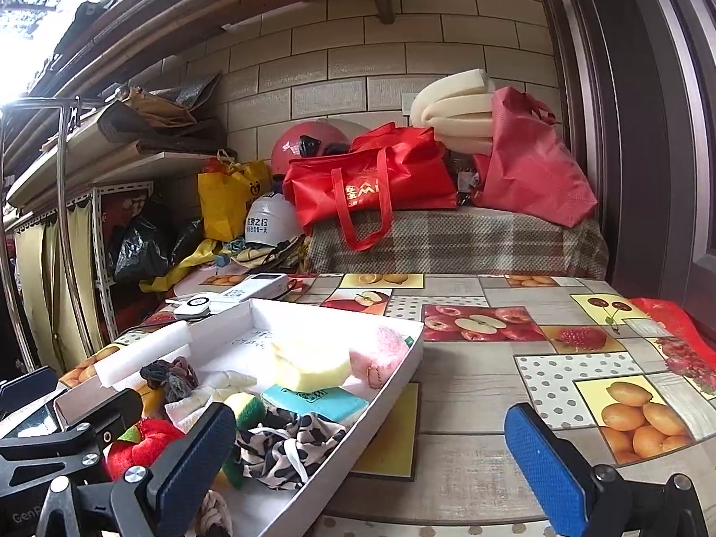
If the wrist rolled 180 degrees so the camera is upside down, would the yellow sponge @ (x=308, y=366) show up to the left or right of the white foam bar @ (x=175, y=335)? Left.
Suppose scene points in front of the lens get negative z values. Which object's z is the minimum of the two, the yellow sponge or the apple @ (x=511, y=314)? The apple.
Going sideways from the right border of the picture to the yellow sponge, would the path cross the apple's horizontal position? Yes.
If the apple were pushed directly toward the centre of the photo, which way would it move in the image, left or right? Left.
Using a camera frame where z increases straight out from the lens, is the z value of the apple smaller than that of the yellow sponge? No.
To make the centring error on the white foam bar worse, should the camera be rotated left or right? Right.
